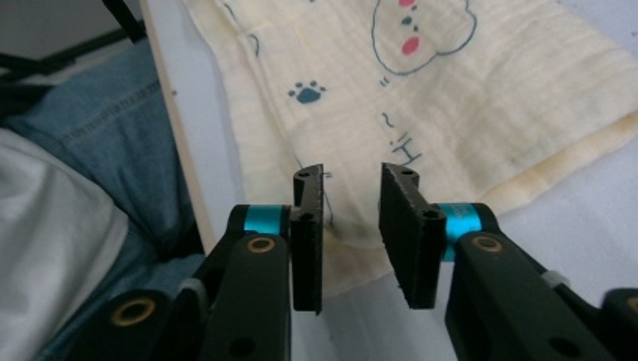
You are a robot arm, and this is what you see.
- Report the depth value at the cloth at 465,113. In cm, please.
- 13.6 centimetres
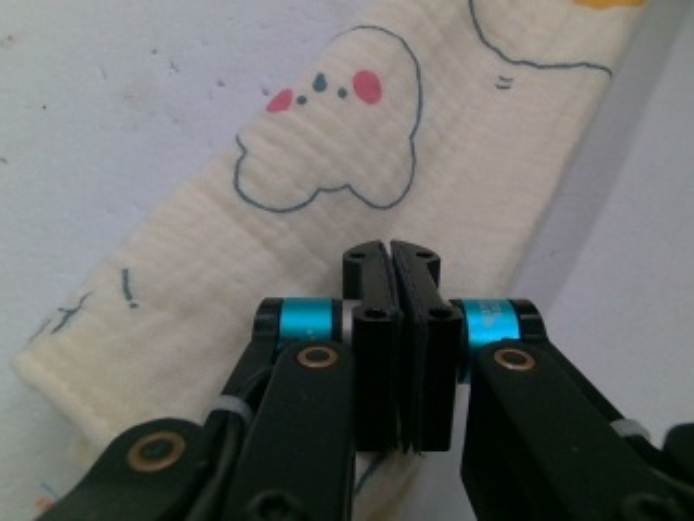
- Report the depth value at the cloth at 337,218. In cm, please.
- 11.5 centimetres
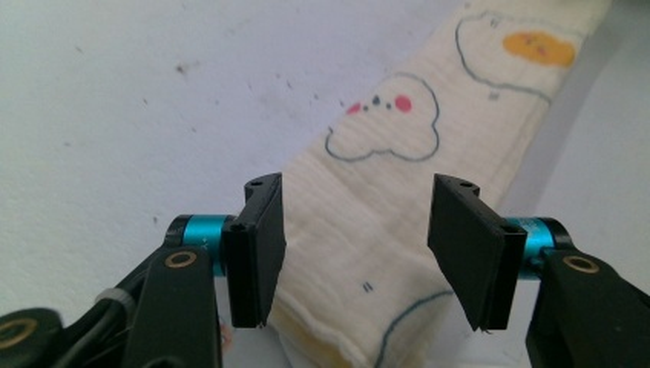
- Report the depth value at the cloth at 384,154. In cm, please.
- 12.6 centimetres
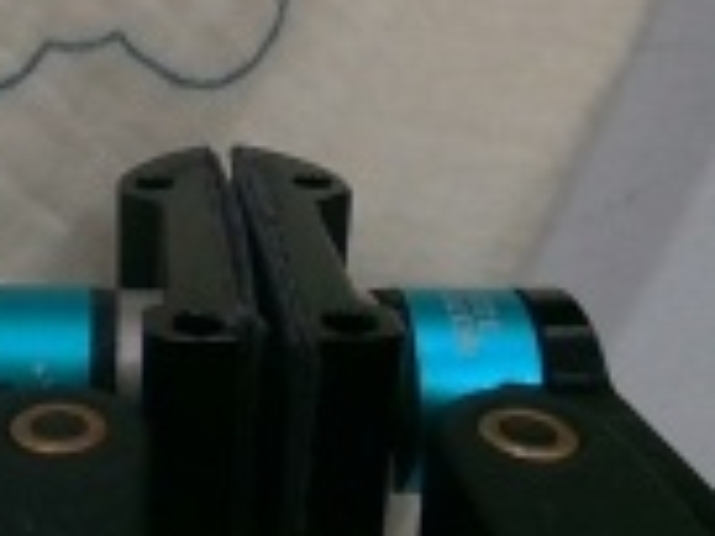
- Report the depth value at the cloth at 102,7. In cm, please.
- 10.8 centimetres
